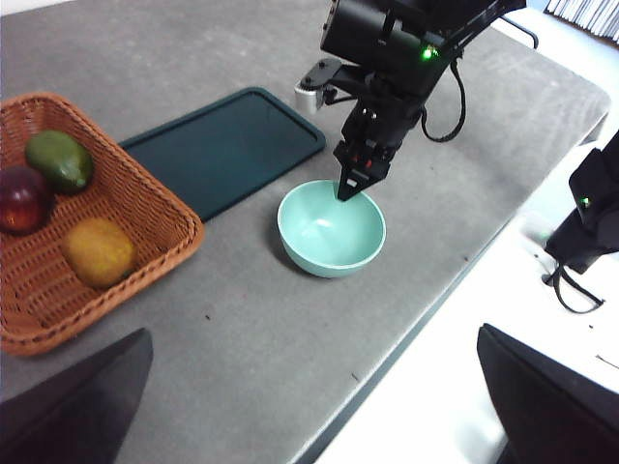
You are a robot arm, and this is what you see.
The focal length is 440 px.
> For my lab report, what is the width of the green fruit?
Around 1.9 inches across.
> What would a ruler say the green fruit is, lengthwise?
Roughly 3.0 inches.
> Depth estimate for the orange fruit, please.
That's 16.0 inches.
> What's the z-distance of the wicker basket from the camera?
Estimated at 18.2 inches.
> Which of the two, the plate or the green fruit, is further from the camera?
the plate
